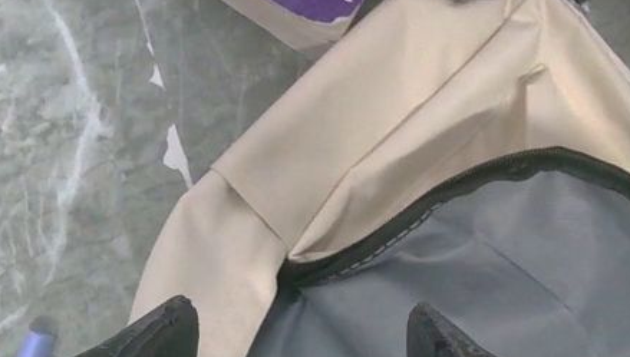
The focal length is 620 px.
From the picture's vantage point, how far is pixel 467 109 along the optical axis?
312mm

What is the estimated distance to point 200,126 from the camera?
0.990ft

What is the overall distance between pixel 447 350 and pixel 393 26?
0.219m

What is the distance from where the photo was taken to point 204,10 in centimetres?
31.2

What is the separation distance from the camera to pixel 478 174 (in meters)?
0.263

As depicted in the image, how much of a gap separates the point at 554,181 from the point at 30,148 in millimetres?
232

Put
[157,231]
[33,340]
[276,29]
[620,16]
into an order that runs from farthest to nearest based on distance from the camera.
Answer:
[620,16] → [276,29] → [157,231] → [33,340]

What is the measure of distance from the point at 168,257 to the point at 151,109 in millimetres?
86

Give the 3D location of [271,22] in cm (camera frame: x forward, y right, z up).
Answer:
(31.3, -2.1, 7.6)

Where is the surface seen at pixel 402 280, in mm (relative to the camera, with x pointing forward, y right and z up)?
(281, 40, -47)

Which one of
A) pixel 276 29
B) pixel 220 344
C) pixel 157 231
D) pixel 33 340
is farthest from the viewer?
pixel 276 29

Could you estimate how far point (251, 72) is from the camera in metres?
0.314

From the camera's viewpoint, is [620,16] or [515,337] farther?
[620,16]

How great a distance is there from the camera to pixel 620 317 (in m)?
0.280

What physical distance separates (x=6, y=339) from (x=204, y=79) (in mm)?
148

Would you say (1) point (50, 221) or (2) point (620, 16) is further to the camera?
(2) point (620, 16)

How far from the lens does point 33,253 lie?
0.889 ft

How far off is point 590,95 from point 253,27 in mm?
174

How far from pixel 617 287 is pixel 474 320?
0.069m

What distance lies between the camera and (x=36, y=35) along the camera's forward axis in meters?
0.287

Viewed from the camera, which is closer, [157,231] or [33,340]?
[33,340]

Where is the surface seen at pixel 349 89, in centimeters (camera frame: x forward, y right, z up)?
(29.1, 1.6, 4.0)

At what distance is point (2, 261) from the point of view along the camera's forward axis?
26.7 cm
